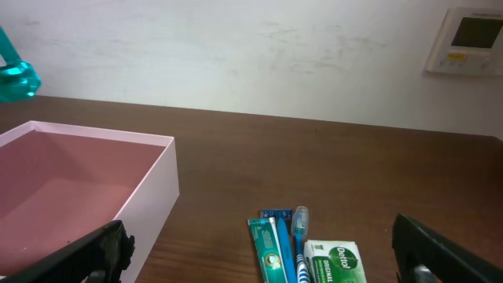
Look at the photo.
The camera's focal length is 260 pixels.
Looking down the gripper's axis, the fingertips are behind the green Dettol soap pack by 0.110 m.
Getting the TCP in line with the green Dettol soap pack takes 0.082 m right and 0.137 m down.
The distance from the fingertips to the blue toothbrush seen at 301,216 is 0.228 m.
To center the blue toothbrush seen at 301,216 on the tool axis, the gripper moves 0.062 m right and 0.139 m down.
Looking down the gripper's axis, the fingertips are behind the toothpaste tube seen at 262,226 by 0.164 m.
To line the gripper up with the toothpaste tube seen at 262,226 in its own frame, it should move 0.015 m right and 0.150 m down.
